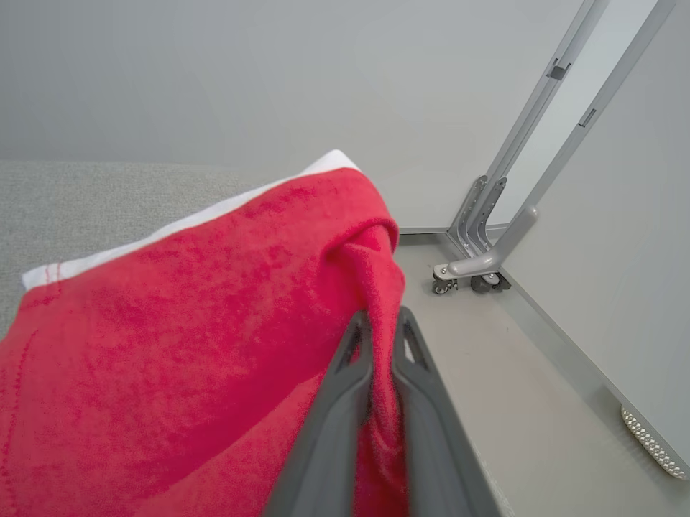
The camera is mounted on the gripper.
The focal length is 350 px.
Which is the more faraway one, the grey cushion located at (x=26, y=200) or the surface at (x=688, y=342)? Use a full sentence.
Between the surface at (x=688, y=342) and the grey cushion located at (x=26, y=200), the one that lies farther from the camera is the surface at (x=688, y=342).

Range to the surface at (x=519, y=93) (centimeters)? Use a full sentence.
The range from the camera to the surface at (x=519, y=93) is 67cm.

The surface at (x=433, y=296) further away than the surface at (x=634, y=197)? (yes/no)
yes

Depth ordering question: the surface at (x=405, y=211) in front of the surface at (x=640, y=399) relative to the camera? (yes/no)
no

